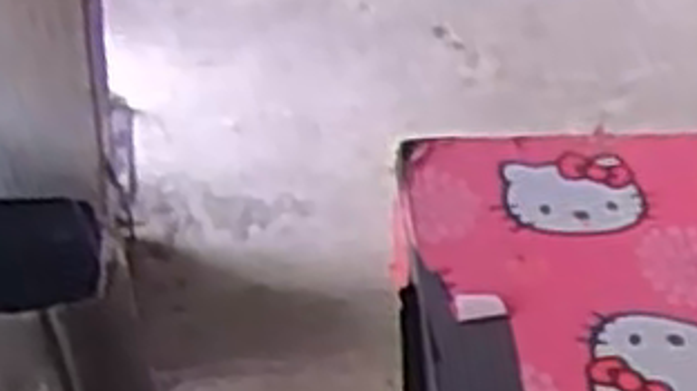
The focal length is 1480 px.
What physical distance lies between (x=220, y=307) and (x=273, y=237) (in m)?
0.172

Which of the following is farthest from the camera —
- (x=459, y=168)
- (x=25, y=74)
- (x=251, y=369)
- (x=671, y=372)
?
(x=251, y=369)

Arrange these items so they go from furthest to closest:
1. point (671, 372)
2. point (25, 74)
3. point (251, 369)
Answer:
point (251, 369) > point (25, 74) > point (671, 372)

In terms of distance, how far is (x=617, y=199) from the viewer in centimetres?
84.0

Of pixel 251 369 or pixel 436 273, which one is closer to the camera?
pixel 436 273

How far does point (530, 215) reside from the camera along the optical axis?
2.729 ft

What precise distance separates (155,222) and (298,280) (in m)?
0.273

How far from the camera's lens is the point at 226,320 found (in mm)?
2185

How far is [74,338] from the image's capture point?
1681 millimetres

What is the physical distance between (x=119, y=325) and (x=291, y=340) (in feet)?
1.495

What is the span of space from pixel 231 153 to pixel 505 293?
1.748 metres

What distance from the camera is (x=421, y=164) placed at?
0.867 metres

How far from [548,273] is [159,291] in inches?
57.82

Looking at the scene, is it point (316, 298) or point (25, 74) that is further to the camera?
point (316, 298)

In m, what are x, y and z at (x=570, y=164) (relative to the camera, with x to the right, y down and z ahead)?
(0.131, -0.018, 0.866)

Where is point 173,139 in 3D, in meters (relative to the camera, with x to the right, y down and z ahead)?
(-0.295, -0.095, 2.546)

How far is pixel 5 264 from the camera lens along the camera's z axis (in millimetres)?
1840

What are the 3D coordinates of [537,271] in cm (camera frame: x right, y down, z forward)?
(10.2, 4.1, 79.1)

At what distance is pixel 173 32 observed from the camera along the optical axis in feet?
8.800

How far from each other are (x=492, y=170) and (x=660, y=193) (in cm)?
9.9

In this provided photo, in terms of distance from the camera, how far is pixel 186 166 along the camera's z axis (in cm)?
251.6

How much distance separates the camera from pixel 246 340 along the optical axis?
7.026ft
